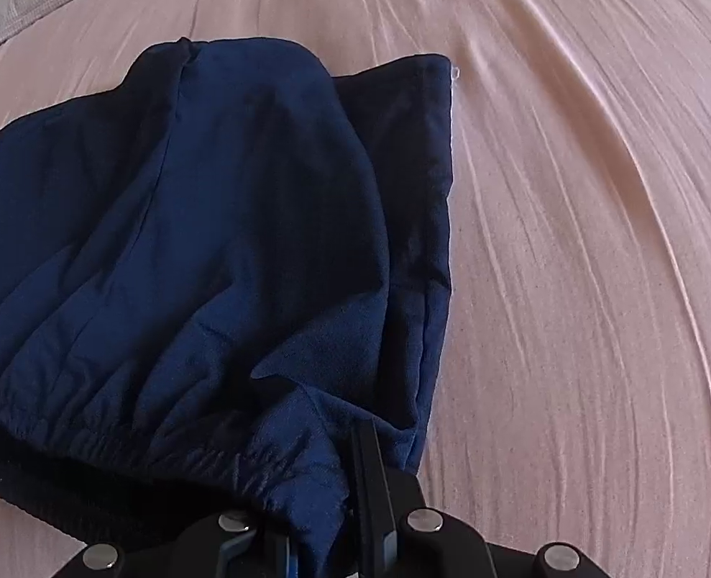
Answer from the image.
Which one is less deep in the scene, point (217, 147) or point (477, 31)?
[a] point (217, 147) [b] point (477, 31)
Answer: a
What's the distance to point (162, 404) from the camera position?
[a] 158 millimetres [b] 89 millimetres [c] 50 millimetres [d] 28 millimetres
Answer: a
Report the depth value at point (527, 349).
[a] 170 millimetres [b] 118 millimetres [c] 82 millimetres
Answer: a
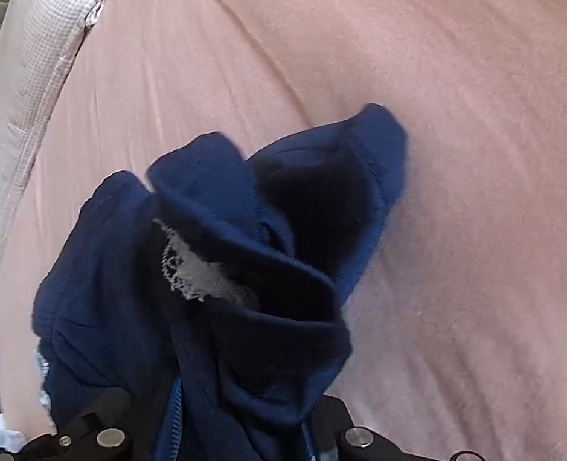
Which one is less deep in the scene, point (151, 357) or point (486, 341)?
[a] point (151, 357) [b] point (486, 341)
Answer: b
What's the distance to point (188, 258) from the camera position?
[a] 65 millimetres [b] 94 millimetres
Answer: b
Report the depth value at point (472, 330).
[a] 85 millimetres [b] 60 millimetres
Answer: a
